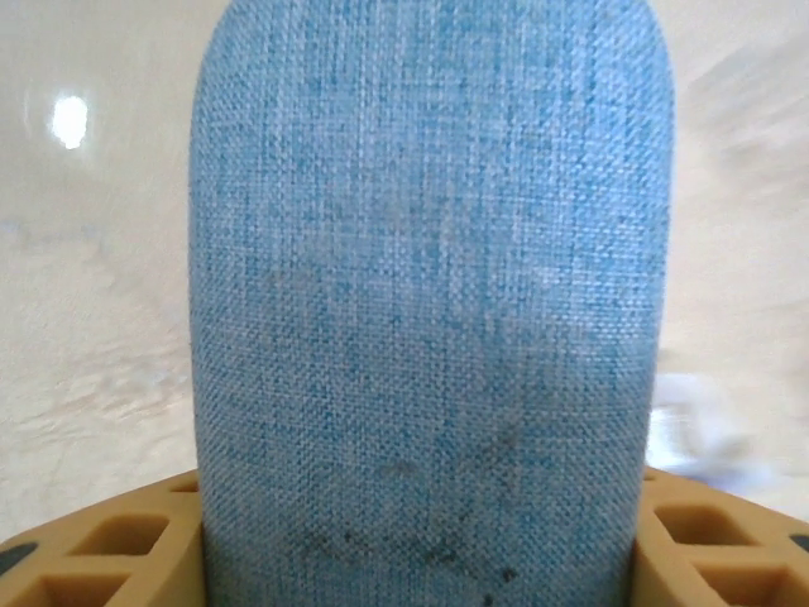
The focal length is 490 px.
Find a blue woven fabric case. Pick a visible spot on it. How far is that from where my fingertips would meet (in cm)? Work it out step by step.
Where the fingertips would meet: pixel (403, 480), depth: about 9.4 cm
Blue woven fabric case: pixel (430, 305), depth: about 5.9 cm
Ahead = object depth - fingertip depth = 5.9 - 9.4 = -3.5 cm
Right of the fingertips: about 0.3 cm
Down from the fingertips: about -3.4 cm
Total distance = sqrt(ahead^2 + right^2 + down^2) = sqrt((-3.5)^2 + 0.3^2 + (-3.4)^2) = 4.9 cm
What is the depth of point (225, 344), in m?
0.063
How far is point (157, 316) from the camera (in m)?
0.209
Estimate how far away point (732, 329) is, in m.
0.235
